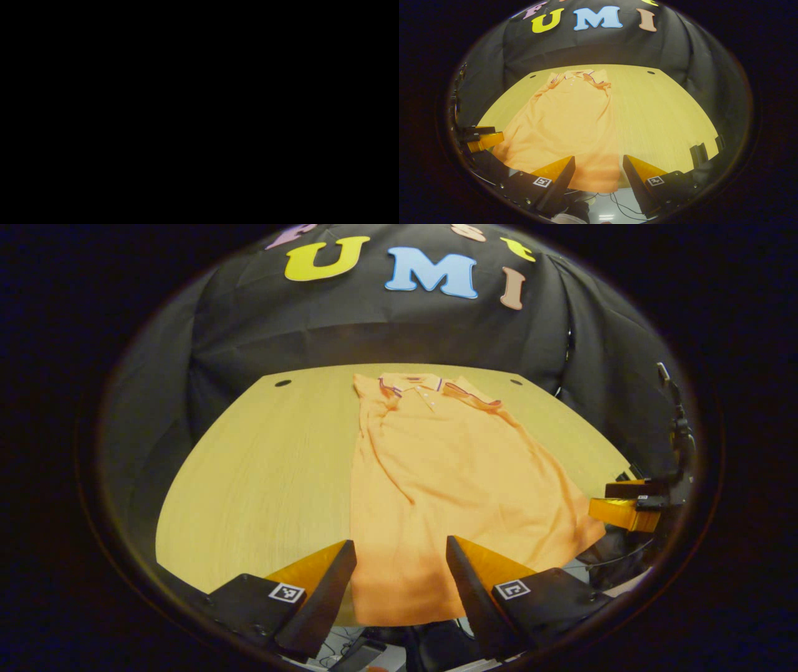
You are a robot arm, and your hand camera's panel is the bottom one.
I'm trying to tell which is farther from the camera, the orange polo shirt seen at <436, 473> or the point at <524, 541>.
the orange polo shirt seen at <436, 473>
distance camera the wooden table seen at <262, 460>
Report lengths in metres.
0.276 metres
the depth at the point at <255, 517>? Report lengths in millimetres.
197 millimetres
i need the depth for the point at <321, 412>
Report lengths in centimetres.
40.1 centimetres
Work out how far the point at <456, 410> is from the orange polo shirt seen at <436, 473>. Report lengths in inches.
8.5 inches
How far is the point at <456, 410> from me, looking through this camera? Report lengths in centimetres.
41.7 centimetres
